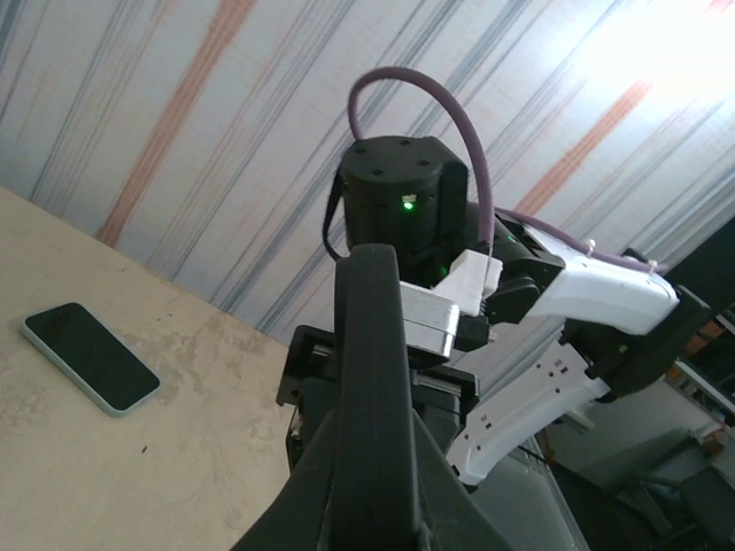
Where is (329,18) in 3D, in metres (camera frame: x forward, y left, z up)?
(0.600, 0.046, 0.343)

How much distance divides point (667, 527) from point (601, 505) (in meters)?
0.38

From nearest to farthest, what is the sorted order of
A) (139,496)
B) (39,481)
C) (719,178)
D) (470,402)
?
1. (470,402)
2. (39,481)
3. (139,496)
4. (719,178)

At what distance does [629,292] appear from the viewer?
0.37 m

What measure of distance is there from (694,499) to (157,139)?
9.222 ft

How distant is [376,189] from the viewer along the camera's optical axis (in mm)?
237

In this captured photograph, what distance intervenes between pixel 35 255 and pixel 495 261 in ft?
1.94

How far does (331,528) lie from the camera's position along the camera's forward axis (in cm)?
6.0

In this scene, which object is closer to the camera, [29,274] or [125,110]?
[29,274]

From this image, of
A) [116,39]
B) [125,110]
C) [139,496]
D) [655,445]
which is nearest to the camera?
[139,496]

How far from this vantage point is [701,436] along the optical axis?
292.0 centimetres

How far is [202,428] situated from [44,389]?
0.17 m

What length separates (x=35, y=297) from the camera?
0.51m

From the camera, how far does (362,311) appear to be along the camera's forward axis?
0.287ft

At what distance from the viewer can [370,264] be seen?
0.321ft

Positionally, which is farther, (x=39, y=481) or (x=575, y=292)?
(x=39, y=481)

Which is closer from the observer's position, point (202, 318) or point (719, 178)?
point (202, 318)

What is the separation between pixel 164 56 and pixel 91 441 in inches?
19.43

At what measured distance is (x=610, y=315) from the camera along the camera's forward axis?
0.38 metres

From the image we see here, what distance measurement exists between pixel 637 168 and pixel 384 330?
0.79 metres

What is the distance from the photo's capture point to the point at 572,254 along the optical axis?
1.146 ft

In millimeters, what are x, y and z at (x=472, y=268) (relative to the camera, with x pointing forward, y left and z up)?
(193, -47, 2)

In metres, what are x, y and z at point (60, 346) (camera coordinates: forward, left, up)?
(0.473, 0.323, -0.079)
